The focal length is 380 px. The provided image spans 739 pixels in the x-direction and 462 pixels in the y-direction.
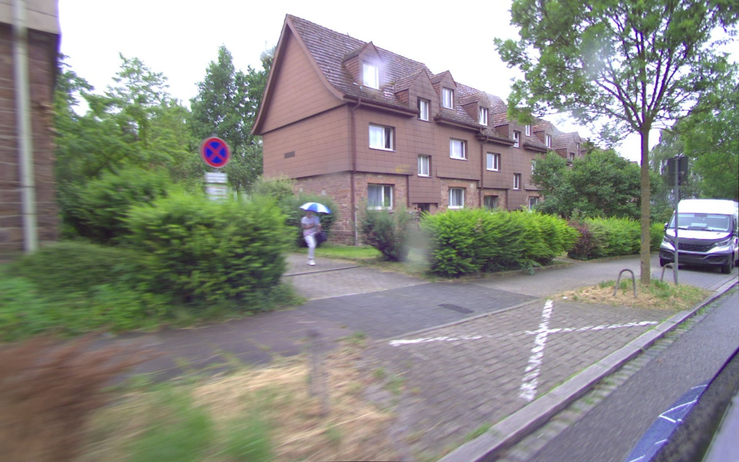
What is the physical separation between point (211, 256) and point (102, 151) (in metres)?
11.3

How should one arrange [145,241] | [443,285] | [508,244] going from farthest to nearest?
[508,244]
[443,285]
[145,241]

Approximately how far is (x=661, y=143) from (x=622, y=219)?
4697 cm

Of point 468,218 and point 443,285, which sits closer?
point 443,285

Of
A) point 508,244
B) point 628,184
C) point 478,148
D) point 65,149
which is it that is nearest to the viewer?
point 508,244

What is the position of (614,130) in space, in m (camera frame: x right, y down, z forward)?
(5.85, -2.17, 8.96)

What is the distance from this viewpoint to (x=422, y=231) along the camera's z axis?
30.8ft

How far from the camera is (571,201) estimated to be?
67.9ft

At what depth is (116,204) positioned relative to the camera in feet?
22.0

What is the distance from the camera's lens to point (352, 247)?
15448 mm

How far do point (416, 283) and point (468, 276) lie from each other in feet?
5.49

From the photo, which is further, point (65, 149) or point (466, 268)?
point (65, 149)

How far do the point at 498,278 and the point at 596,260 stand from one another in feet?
24.8

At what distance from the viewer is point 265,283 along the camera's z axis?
616 cm

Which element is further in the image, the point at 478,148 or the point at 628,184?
the point at 478,148

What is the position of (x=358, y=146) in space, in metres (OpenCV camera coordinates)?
(-0.26, -3.34, 16.65)

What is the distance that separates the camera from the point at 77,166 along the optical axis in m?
14.4

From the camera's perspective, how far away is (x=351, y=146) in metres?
16.4

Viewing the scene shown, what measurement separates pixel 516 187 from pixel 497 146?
3404mm

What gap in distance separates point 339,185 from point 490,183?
431 inches

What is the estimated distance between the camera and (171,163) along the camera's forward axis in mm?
12554

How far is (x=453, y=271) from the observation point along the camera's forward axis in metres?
9.24

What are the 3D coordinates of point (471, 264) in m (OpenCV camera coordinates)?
(2.59, 0.88, 9.24)
